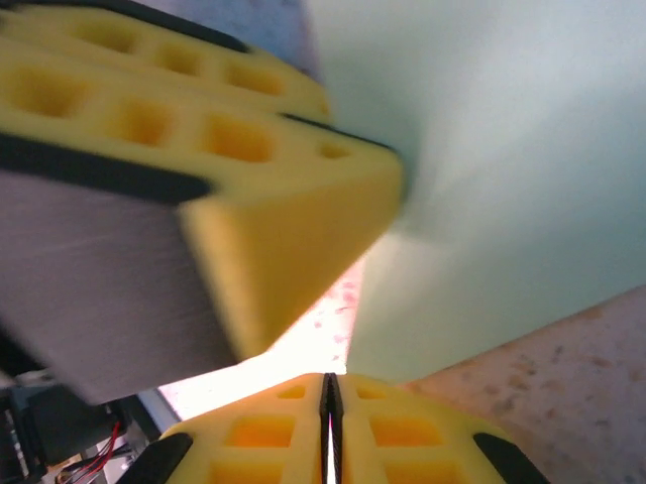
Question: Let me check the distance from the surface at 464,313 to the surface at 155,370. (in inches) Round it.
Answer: ~2in

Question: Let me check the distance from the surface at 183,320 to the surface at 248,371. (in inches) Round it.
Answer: ~4in

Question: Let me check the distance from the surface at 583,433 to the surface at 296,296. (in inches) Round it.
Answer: ~2in

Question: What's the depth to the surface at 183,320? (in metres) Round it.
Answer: ~0.06m

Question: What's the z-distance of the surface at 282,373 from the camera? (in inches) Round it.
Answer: ~5in

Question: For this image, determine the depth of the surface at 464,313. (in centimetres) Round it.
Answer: ~7cm

